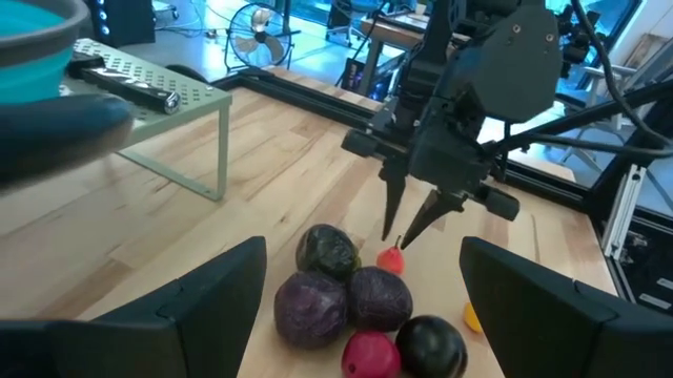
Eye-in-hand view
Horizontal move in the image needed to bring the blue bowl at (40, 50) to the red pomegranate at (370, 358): right.
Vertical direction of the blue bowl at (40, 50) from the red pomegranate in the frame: up
